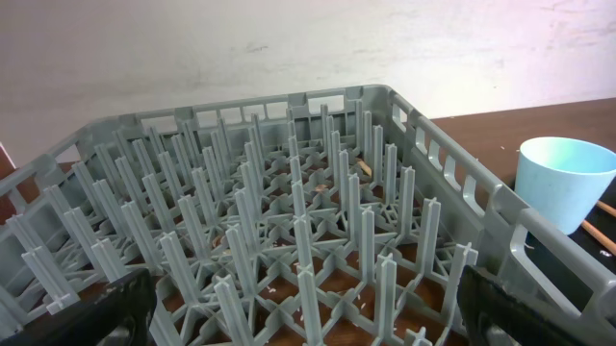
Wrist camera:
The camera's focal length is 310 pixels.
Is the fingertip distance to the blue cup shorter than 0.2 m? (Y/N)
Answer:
N
